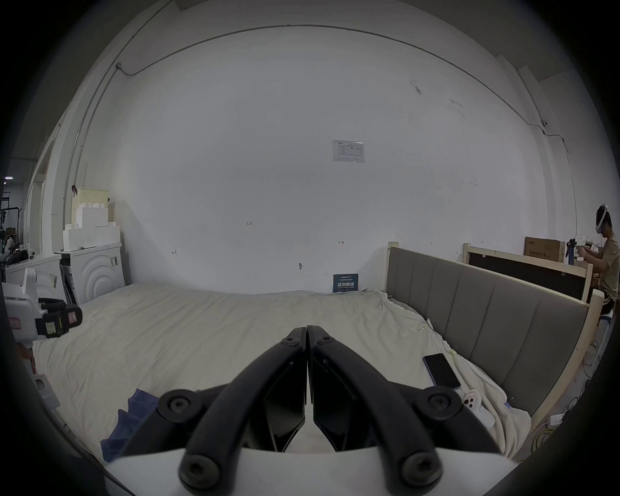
Question: Tell me how far into the scene the spot at (195,225) sits, measured from the camera.
Answer: I'd say 115.0 cm.

Question: Tell me how far into the scene the spot at (276,327) sits, measured from the camera.
Answer: I'd say 73.7 cm.

Question: Tell me how far into the scene the spot at (186,267) sits, measured from the camera.
Answer: I'd say 117.7 cm.

Question: Tell me how far into the scene the spot at (192,226) sits, measured from the camera.
Answer: I'd say 114.8 cm.

Question: Tell me how far into the scene the spot at (172,205) sits, measured from the camera.
Answer: I'd say 112.1 cm.

Question: Tell me how far into the scene the spot at (369,200) sits, measured from the camera.
Answer: I'd say 118.9 cm.

Question: How far is the spot at (427,358) from where the picture was taken?
Answer: Maybe 45.2 cm.

